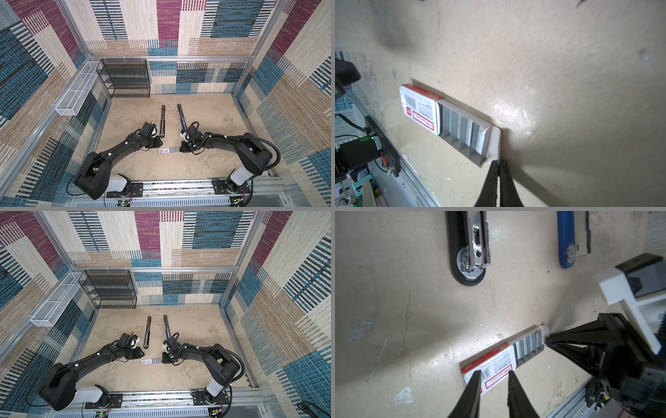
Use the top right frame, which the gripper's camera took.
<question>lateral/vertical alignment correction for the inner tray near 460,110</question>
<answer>left: 3.4 cm and up: 3.1 cm</answer>
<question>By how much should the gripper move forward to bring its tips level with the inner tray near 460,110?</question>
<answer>3.3 cm</answer>
